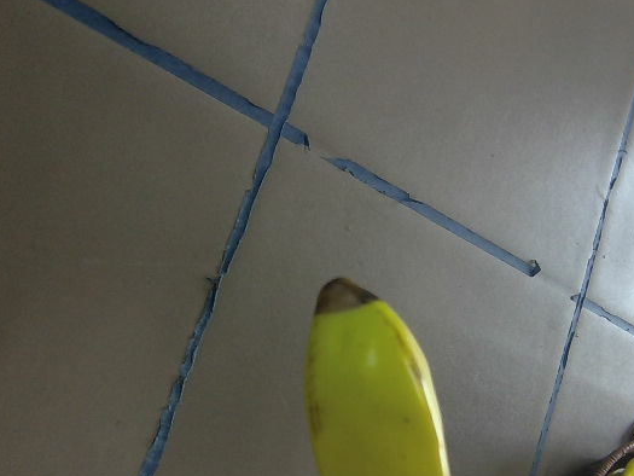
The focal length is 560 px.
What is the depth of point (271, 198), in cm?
37.0
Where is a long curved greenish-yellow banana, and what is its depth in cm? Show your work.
Pixel: (373, 408)
Endpoints: (311, 426), (437, 407)
Apparent size = √((437 − 311)² + (426 − 407)²) = 127 px
Actual size ≈ 3.2 cm
Depth = focal length × actual size / apparent size = 560 × 3.2 / 127 = 14.1 cm
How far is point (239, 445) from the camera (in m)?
0.371
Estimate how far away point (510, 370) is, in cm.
53.7
